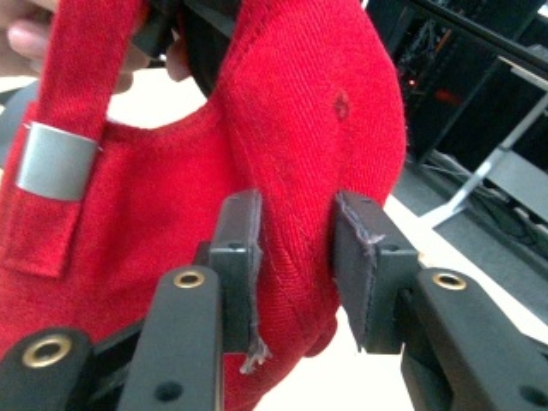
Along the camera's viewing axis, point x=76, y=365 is 2.0in out.
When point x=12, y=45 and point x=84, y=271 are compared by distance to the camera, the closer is point x=84, y=271.
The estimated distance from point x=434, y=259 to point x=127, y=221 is 20.0in.
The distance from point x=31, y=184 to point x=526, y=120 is 69.2in.
